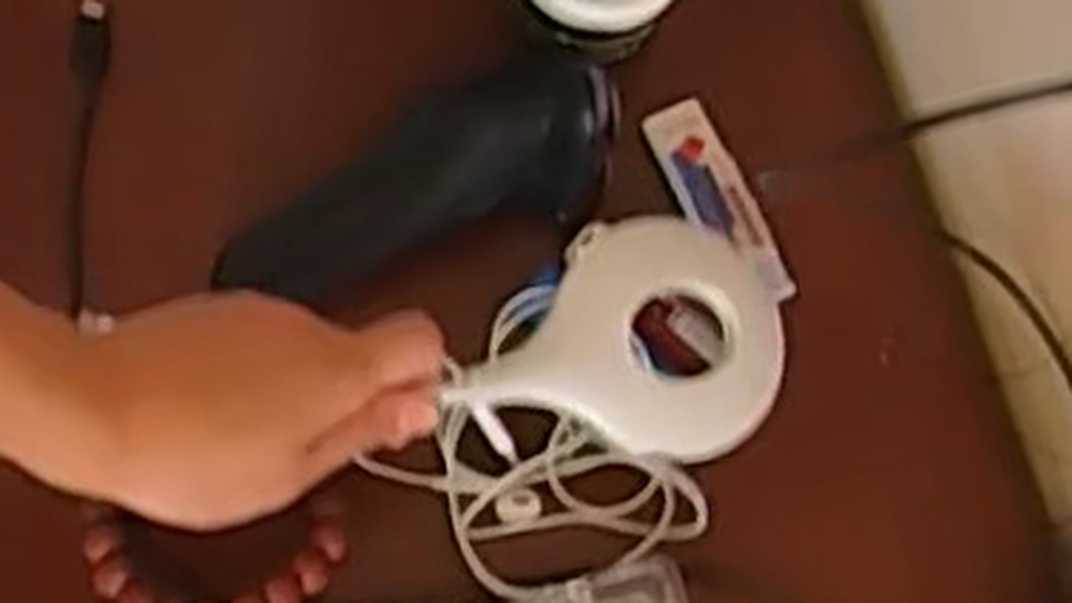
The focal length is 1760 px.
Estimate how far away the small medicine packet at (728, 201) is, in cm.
62.9
